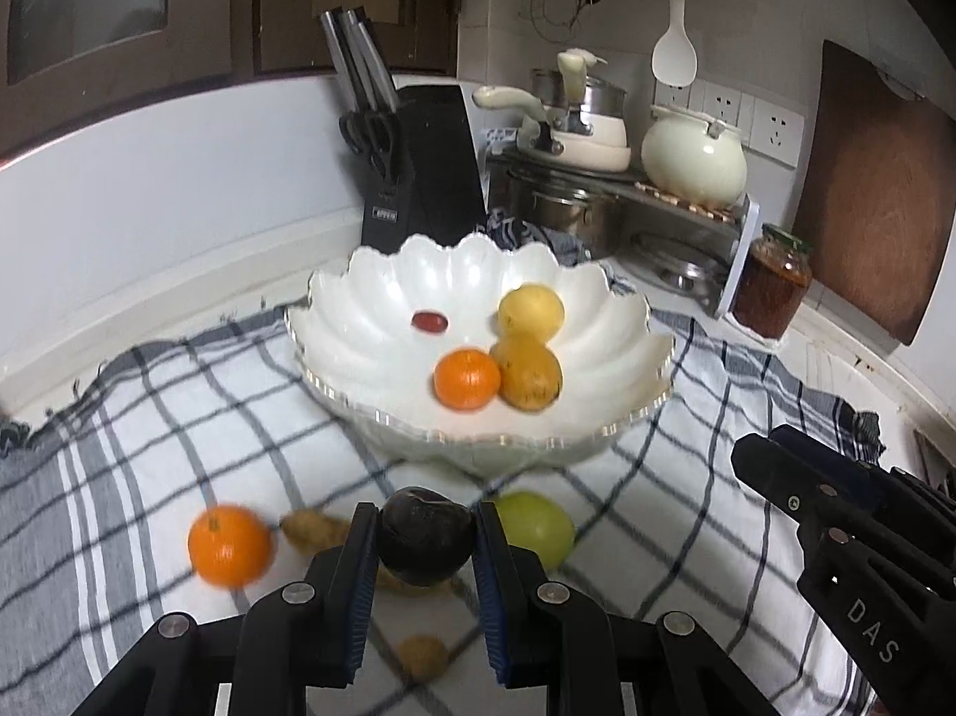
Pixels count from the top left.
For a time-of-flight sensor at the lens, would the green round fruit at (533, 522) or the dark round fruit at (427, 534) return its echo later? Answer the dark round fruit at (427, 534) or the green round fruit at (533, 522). The green round fruit.
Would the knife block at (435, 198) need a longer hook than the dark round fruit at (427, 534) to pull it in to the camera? Yes.
